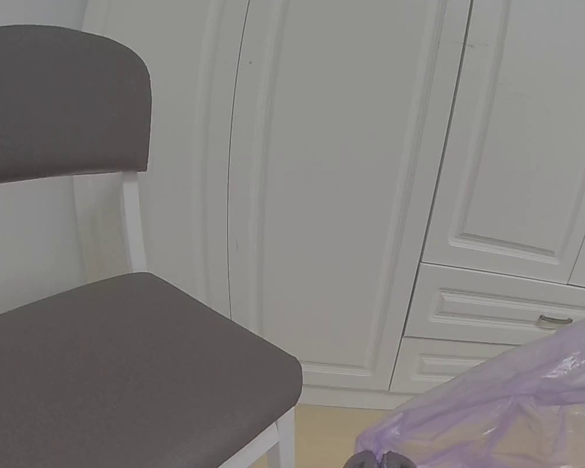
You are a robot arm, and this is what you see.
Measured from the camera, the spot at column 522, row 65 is 0.452 meters away.
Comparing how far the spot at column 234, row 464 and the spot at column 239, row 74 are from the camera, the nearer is the spot at column 234, row 464.
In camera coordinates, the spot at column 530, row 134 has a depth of 0.479 meters.
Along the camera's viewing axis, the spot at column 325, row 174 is 0.577 meters out.
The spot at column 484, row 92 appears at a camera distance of 0.483 meters.
